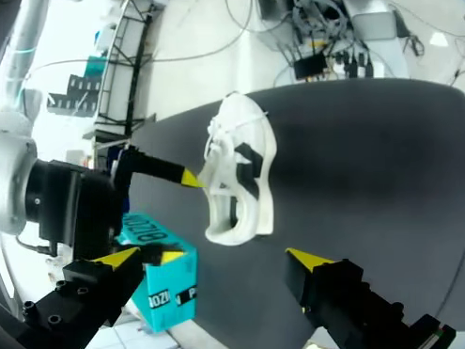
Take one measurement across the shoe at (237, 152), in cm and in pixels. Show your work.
Actual span ≈ 27.7 cm
Edges: (234, 246), (240, 94)
Apparent span = √((240 - 234)² + (246 - 94)²) = 152 px
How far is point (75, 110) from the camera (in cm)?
207.3
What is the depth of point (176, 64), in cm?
208.9
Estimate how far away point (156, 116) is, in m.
2.397
